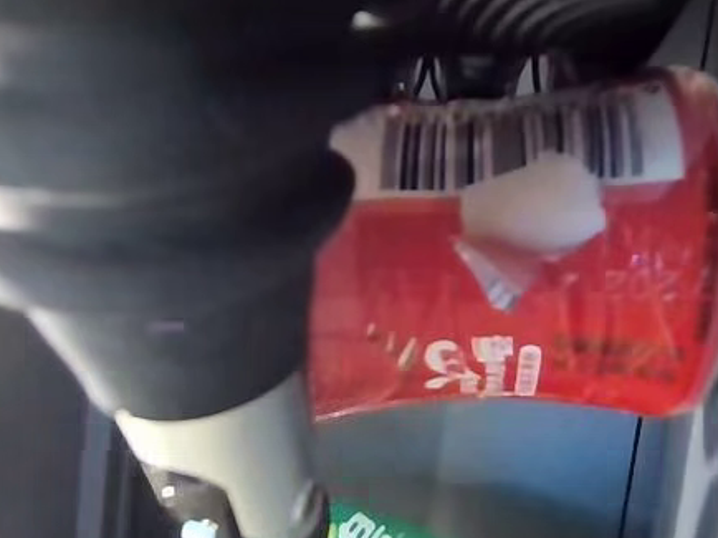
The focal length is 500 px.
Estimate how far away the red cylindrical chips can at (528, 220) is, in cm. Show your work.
True size ≈ 5.1 cm
Endpoints: (527, 98), (530, 396)
Size in pixels = √((530 − 527)² + (396 − 98)²) = 298 px
Depth = focal length × true size / size in pixels = 500 × 5.1 / 298 = 8.6 cm
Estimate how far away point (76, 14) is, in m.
0.04
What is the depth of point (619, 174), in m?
0.08
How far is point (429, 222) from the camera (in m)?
0.08
